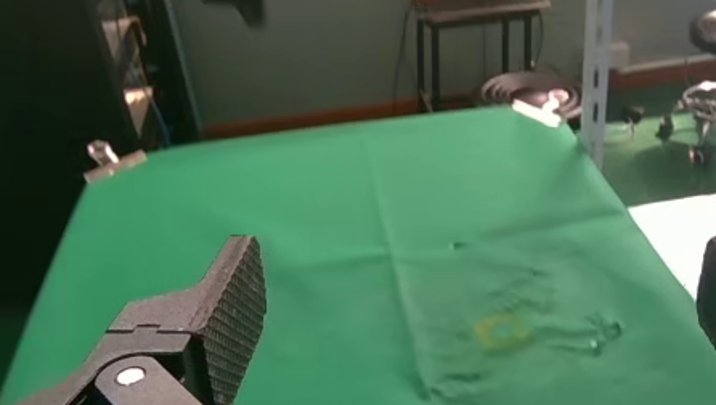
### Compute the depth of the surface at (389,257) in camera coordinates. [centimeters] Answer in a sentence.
The surface at (389,257) lies at roughly 69.0 centimeters from the camera.

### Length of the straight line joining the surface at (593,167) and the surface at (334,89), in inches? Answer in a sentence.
The surface at (593,167) and the surface at (334,89) sit about 75.1 inches from each other.

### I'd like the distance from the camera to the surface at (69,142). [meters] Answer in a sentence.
The camera sees the surface at (69,142) at a depth of 1.847 meters.

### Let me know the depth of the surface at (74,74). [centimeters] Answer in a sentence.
Relative to the camera, the surface at (74,74) sits at a depth of 175.8 centimeters.

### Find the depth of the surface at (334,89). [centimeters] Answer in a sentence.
The depth of the surface at (334,89) is 261.8 centimeters.

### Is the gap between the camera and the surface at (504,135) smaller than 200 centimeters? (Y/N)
Y

